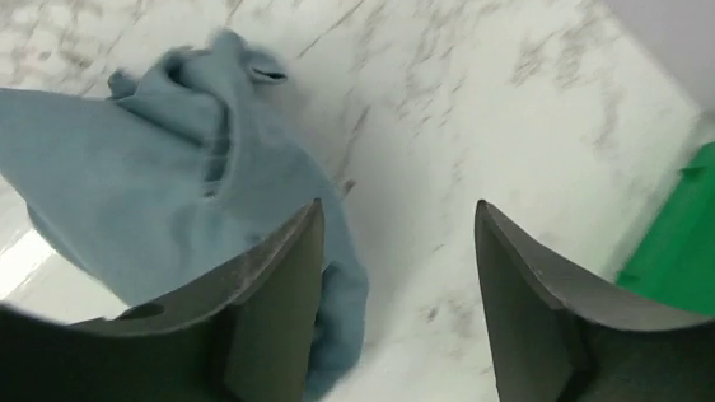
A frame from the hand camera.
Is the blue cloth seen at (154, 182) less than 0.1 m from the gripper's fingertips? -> No.
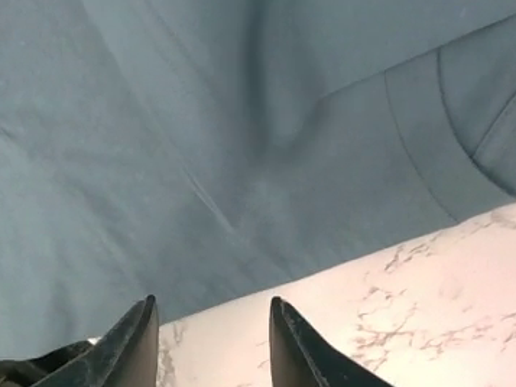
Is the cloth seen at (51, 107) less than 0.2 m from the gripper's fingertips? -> Yes.
